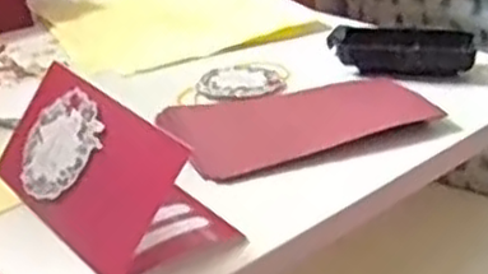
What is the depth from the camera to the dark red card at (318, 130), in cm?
64.3
